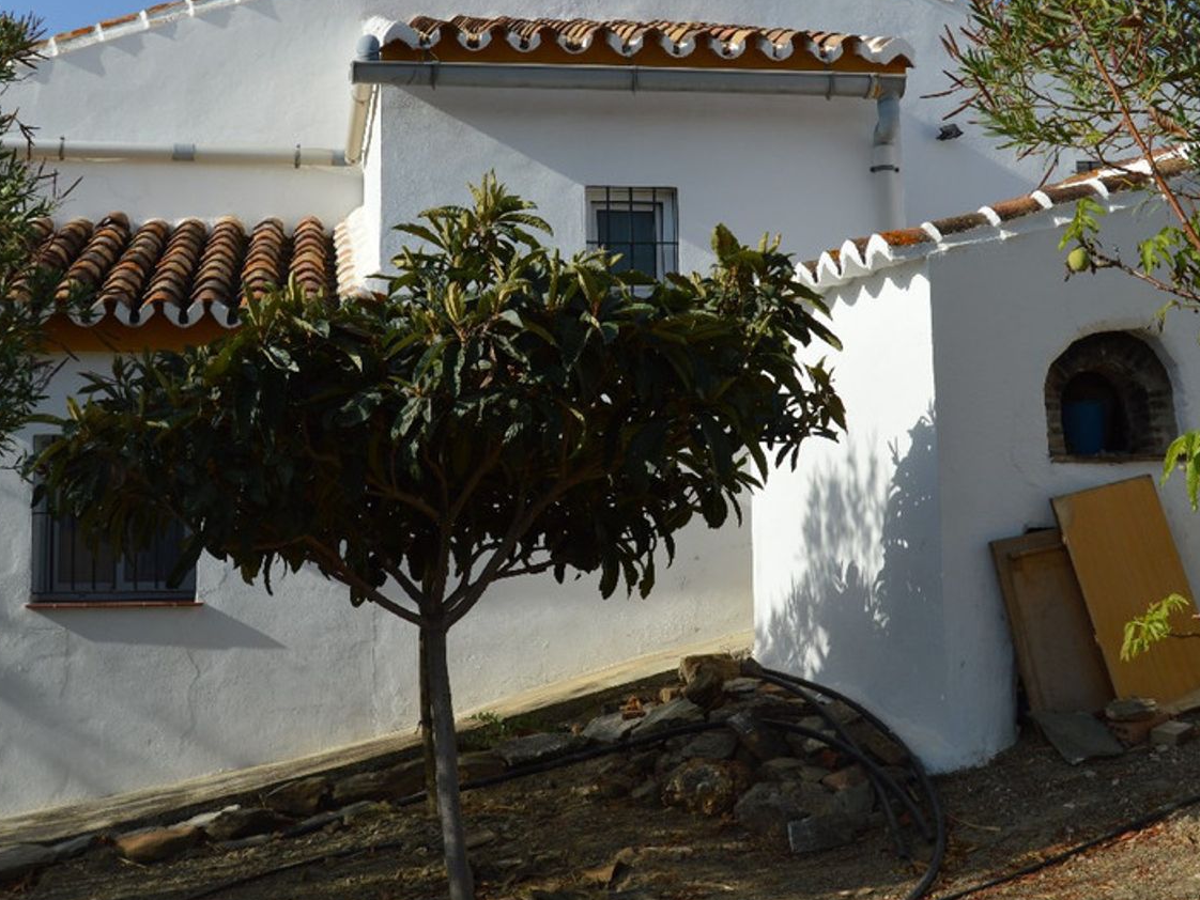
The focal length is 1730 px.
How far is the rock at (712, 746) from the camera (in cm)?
960.2
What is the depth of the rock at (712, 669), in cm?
1068.0
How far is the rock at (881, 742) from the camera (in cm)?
935.9
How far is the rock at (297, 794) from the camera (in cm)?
1040.6
